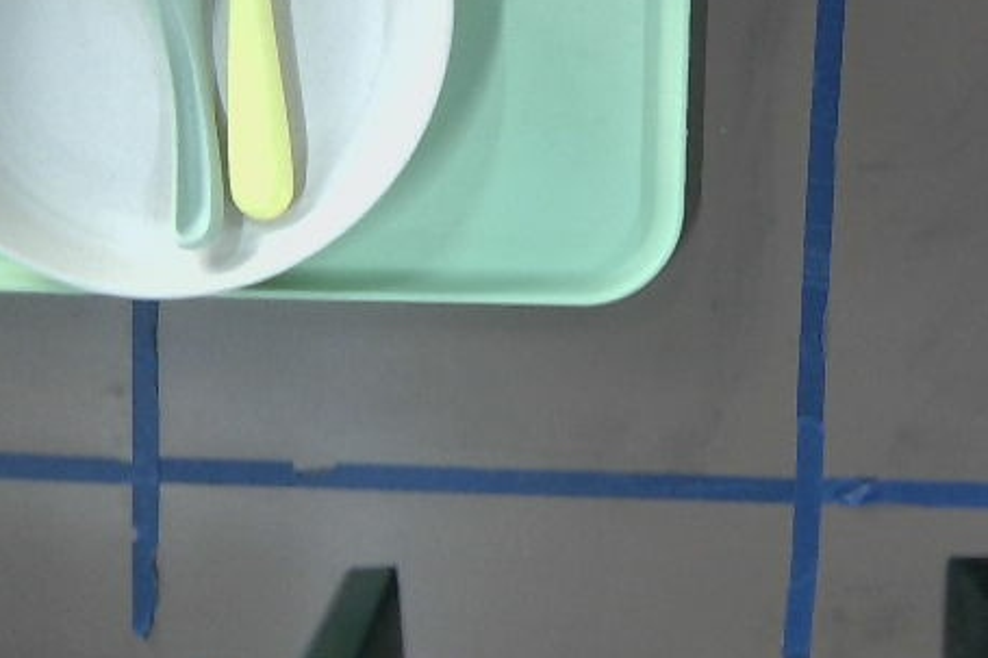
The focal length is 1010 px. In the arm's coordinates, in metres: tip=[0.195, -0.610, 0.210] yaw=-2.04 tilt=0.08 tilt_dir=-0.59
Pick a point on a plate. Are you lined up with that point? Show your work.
Plate: pixel (31, 98)
Spot straight below the gripper: (626, 377)
Offset right in the image ≈ -0.208 m
Offset up in the image ≈ 0.104 m
Image right, in the arm's axes = (cos(yaw), sin(yaw)) = (cos(-2.04), sin(-2.04)) = (-0.452, -0.892)
Image up, in the arm's axes = (-sin(yaw), cos(yaw)) = (0.892, -0.452)
Move = offset right × image right + offset up × image up = -0.208 × (-0.452, -0.892) + 0.104 × (0.892, -0.452) = (0.187, 0.139) m
Goal = tip + move = (0.195, -0.610) + (0.187, 0.139) = (0.382, -0.471) m
Distance to move = √(0.187² + 0.139²) = 0.233 m
Lined up (within 0.02 m)? 0.233 ≥ 0.02, so no
